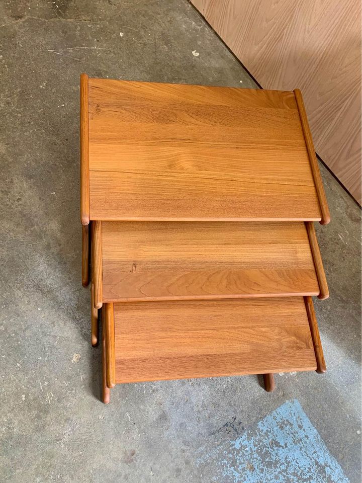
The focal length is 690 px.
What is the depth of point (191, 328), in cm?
163.7
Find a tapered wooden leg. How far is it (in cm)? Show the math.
Pixel: (104, 368)
Opposite edges: (102, 313), (106, 403)
Size in pixels = sqrt((106 - 102)^2 + (403 - 313)^2) = 90 px
Actual size ≈ 23.2 cm
Depth = focal length * actual size / size in pixels = 690 * 23.2 / 90 = 177.9 cm
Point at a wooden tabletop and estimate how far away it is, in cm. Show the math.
Pixel: (195, 155)
Opposite edges: (81, 141), (316, 167)
Size in pixels = sqrt((316 - 81)^2 + (167 - 141)^2) = 236 px
Actual size ≈ 55.9 cm
Depth = focal length * actual size / size in pixels = 690 * 55.9 / 236 = 163.4 cm
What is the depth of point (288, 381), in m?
1.930
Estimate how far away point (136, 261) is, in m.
1.589
